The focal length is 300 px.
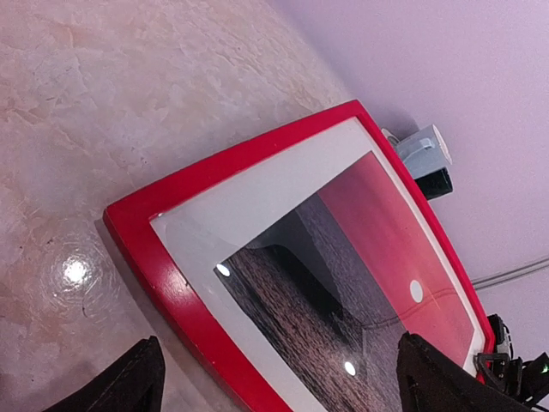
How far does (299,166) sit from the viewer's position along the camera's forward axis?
25.3cm

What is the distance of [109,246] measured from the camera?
0.540 ft

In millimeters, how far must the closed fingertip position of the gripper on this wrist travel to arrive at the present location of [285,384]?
95

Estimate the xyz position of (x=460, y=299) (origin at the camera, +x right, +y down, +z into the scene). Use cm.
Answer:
(24.7, 12.5, 34.1)

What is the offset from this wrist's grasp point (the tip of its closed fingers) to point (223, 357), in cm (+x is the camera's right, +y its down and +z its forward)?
(-3.0, 3.2, 5.7)

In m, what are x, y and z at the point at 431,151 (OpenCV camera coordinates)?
(0.271, -0.096, 0.476)

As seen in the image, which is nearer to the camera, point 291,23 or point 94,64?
point 94,64

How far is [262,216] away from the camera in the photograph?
0.697 ft

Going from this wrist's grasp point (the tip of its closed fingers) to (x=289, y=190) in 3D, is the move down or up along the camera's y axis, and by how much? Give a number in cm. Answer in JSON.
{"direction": "up", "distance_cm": 6.4}

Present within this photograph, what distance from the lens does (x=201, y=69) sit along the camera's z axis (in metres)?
0.281

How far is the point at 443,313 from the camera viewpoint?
0.307 m

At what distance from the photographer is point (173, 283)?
0.505 ft

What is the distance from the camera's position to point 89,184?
16.7 centimetres

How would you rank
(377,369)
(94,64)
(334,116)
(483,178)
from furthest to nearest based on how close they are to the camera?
(483,178), (334,116), (377,369), (94,64)

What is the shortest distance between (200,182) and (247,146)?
0.054m

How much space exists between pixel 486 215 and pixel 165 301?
81.4 centimetres

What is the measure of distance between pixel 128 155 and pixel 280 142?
12.3 centimetres

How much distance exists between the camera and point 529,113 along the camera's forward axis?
0.467m

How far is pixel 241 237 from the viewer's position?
195mm

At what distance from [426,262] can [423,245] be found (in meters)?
0.020

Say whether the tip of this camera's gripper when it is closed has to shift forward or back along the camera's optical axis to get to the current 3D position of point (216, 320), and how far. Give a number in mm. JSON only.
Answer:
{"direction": "forward", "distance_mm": 66}

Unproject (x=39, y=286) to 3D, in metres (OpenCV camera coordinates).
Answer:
(-0.128, 0.043, 0.126)

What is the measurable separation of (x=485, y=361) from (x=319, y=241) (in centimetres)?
34.9

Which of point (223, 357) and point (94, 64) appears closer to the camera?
point (223, 357)

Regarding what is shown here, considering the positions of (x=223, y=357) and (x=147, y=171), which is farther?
(x=147, y=171)

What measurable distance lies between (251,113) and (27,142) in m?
0.224

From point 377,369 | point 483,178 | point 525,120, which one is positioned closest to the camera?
point 377,369
